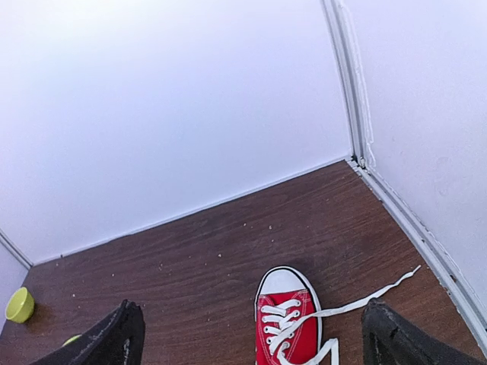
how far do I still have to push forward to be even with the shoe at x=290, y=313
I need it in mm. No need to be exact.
Approximately 144 mm.
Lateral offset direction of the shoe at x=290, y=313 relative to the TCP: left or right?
Right.
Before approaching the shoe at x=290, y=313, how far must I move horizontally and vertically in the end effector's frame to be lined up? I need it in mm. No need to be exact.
Right by 53 mm, then down by 190 mm.
